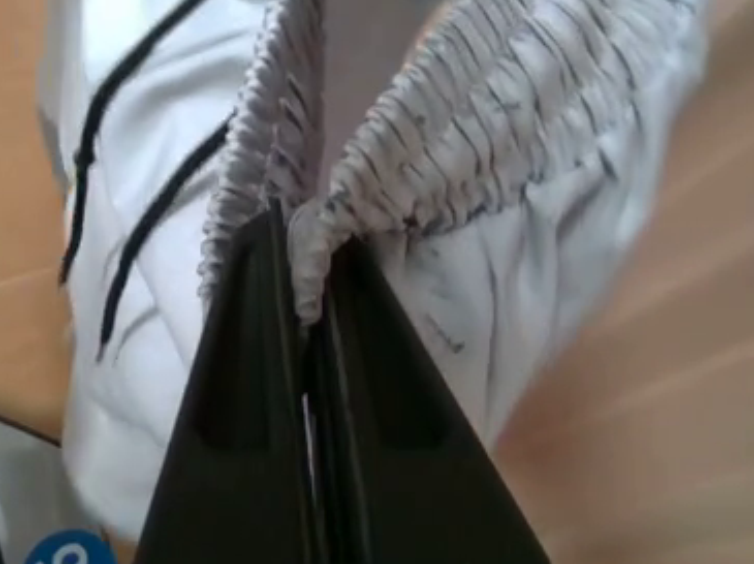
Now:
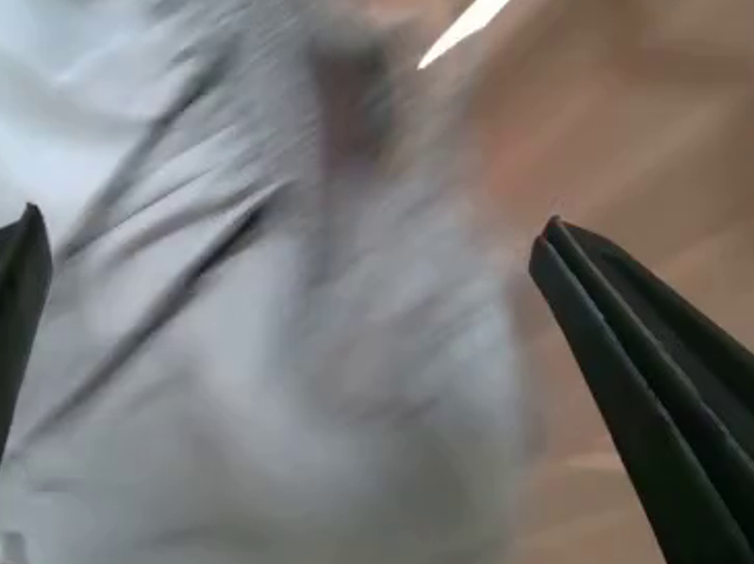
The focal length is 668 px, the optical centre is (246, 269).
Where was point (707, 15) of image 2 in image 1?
out of view
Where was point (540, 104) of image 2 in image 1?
out of view
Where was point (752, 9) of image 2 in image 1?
out of view
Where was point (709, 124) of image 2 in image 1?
out of view
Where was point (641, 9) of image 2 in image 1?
out of view
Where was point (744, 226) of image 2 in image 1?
out of view
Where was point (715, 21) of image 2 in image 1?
out of view
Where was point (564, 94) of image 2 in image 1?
out of view
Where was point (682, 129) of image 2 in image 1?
out of view
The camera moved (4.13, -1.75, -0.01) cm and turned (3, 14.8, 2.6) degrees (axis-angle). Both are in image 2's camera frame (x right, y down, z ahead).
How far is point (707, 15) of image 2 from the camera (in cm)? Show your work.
Match in image 1: out of view, so can't triangulate
Estimated depth: about 44.8 cm
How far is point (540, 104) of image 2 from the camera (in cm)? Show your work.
Match in image 1: out of view, so can't triangulate
Estimated depth: about 53.6 cm
